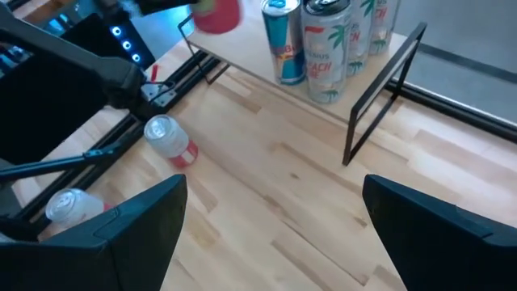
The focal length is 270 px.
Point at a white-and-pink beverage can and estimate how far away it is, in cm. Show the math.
Position in the image: (167, 138)
Edges: (158, 152), (184, 130)
Size in the image = √((184 − 158)² + (152 − 130)²) = 34 px
True size ≈ 6.4 cm
Depth = focal length × true size / size in the image = 270 × 6.4 / 34 = 50.8 cm
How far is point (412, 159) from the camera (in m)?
0.485
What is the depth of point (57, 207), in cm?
45.0
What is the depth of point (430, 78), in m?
1.552
